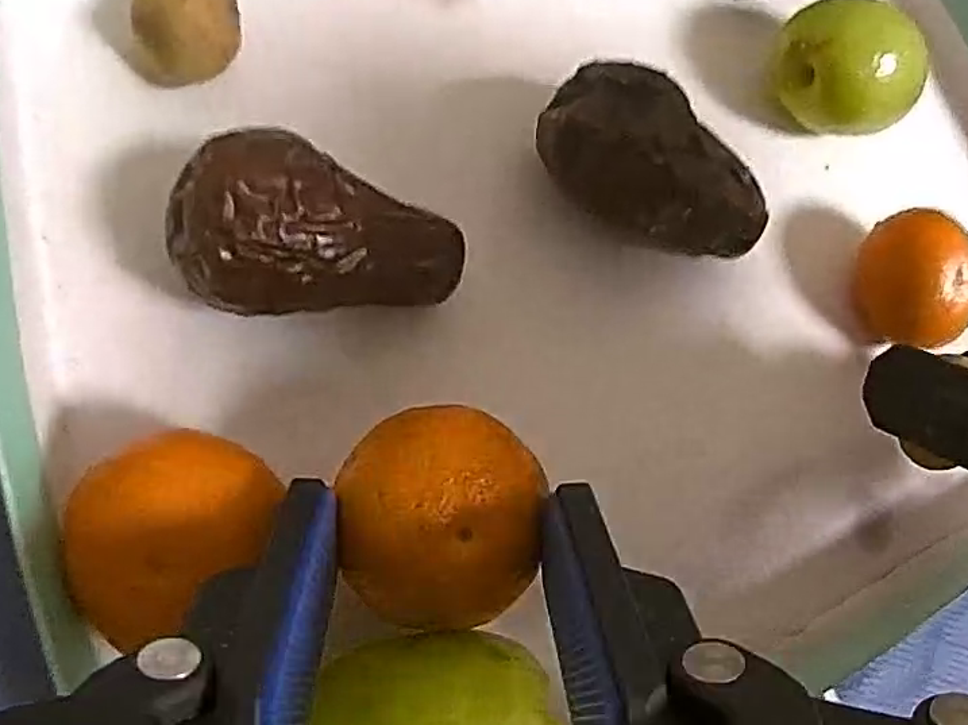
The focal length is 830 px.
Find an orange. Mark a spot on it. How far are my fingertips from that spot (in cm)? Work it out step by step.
Where the fingertips would meet: at (426, 498), depth ≈ 13.1 cm
Orange: at (442, 494), depth ≈ 11.4 cm
Ahead = object depth - fingertip depth = 11.4 - 13.1 = -1.7 cm
Right of the fingertips ≈ 0.2 cm
Down from the fingertips ≈ -0.5 cm
Distance = sqrt(ahead^2 + right^2 + down^2) = sqrt((-1.7)^2 + 0.2^2 + (-0.5)^2) = 1.8 cm
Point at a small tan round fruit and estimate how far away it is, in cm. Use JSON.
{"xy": [186, 26], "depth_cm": 15.6}
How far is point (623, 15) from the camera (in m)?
0.21
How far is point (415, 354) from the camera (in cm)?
16.3
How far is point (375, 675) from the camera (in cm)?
11.4
